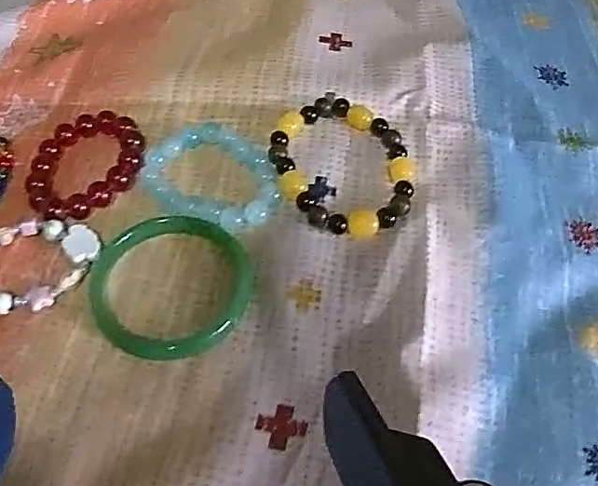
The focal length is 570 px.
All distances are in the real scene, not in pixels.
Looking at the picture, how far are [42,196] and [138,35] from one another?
143 mm

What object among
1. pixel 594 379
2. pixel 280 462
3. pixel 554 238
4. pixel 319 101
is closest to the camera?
pixel 280 462

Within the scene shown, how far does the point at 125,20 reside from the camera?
0.367 m

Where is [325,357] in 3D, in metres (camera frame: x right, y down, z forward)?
(0.012, 0.046, 0.233)

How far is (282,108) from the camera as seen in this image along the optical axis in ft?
1.012

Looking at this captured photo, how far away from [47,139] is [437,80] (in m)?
0.227

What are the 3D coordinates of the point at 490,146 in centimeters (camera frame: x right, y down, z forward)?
(10.5, -5.1, 29.5)

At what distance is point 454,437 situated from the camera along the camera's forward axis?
21.2 centimetres

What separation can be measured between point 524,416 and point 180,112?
0.774 feet

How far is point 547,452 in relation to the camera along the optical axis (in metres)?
0.209

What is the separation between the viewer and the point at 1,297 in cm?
24.1

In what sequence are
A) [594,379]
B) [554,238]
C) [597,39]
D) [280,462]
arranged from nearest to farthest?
[280,462] → [594,379] → [554,238] → [597,39]

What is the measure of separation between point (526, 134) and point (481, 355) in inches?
5.32

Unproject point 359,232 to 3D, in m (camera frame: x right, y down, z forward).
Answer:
(0.028, -0.005, 0.263)

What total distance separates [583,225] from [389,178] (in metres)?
0.107

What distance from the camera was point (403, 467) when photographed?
0.091 metres

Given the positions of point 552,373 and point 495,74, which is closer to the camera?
point 552,373

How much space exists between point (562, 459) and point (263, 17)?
311 millimetres

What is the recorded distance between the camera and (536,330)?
0.242 metres

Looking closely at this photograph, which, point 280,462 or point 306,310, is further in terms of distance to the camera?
point 306,310

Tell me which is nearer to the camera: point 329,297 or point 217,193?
point 329,297

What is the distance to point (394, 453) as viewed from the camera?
0.095m

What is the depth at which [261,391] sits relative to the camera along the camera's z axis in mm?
225
